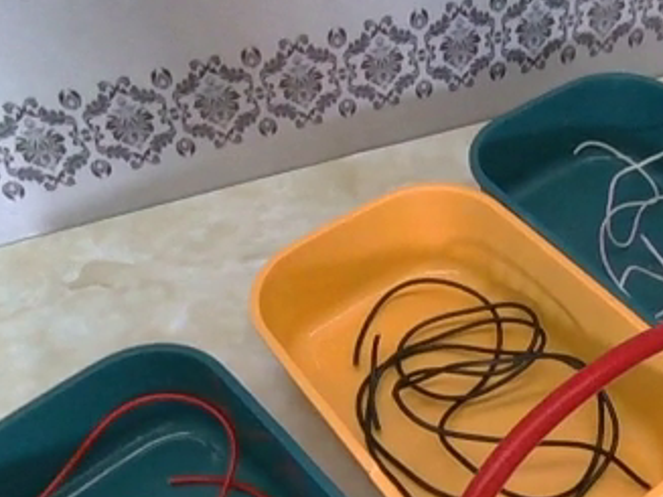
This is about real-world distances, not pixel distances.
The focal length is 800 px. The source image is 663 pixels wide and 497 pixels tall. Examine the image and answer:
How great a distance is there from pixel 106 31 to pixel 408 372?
281 mm

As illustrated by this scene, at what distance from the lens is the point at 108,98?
55.7 cm

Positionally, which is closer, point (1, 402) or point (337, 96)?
point (1, 402)

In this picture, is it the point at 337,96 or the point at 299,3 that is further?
the point at 337,96

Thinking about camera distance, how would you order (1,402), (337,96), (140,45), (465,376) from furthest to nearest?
(337,96) → (140,45) → (1,402) → (465,376)

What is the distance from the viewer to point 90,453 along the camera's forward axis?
0.445 metres

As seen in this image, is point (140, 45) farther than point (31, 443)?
Yes

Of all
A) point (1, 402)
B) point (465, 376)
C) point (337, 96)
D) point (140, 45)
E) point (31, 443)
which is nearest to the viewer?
point (31, 443)

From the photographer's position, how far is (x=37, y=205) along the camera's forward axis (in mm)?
595

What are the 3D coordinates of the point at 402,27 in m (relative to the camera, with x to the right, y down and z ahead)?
(0.051, -0.153, 0.574)

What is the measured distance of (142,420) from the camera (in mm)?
454

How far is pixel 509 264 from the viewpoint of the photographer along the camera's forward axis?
0.481m

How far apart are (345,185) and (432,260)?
0.115 metres

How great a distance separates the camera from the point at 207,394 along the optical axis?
447mm

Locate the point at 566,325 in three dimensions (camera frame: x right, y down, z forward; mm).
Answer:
(137, 44, 452)

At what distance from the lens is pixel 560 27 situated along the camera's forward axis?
0.604 metres

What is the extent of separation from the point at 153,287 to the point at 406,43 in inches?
9.68

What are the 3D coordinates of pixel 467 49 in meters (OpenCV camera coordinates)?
(0.101, -0.146, 0.599)

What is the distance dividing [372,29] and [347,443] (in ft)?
1.026

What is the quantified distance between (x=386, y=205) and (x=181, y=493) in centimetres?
20.5

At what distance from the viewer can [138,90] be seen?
0.559 metres

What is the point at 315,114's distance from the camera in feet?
1.977

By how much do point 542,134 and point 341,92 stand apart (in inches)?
5.83
